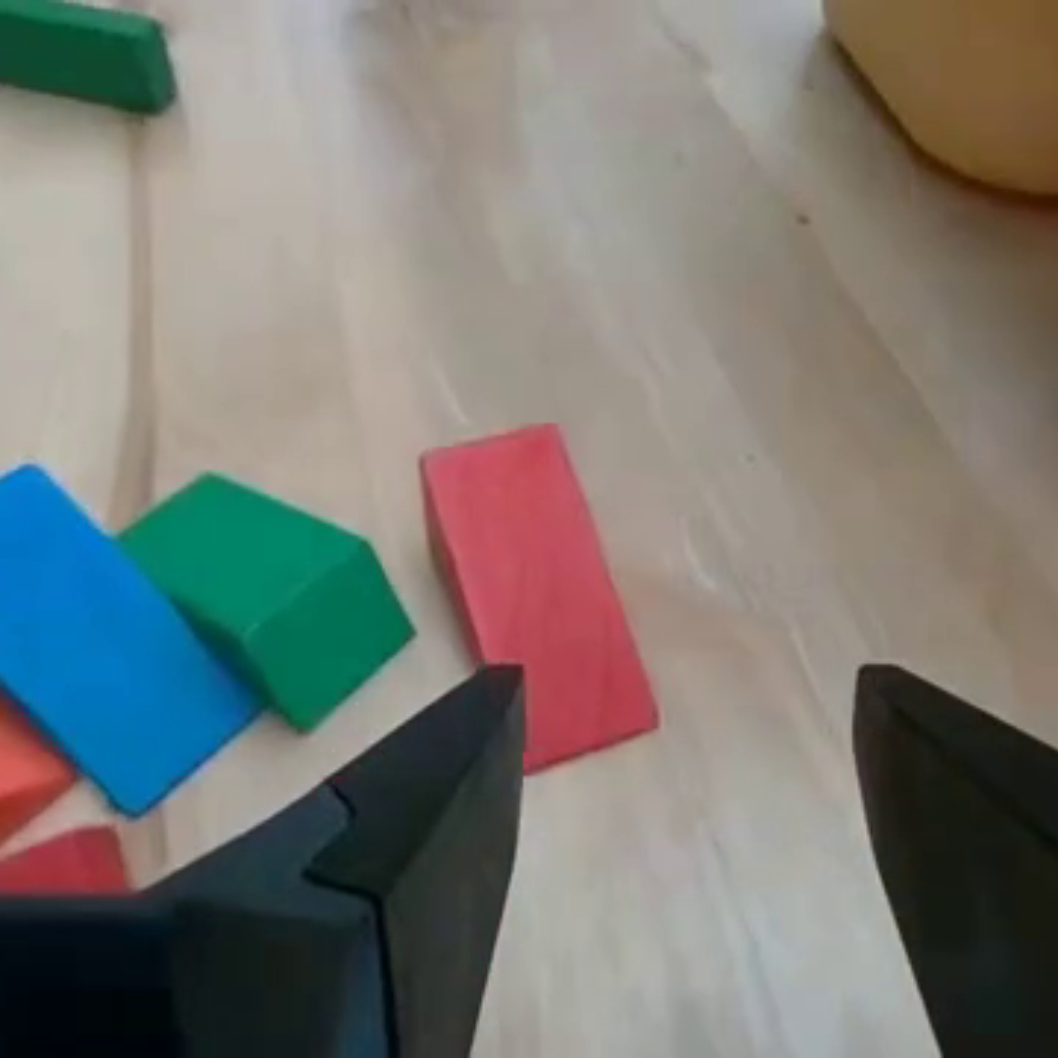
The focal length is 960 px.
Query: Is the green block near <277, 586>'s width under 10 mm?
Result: no
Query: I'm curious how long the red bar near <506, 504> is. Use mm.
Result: 64 mm
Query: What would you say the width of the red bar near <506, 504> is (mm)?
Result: 30 mm
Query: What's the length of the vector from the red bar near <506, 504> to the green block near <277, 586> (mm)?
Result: 45 mm
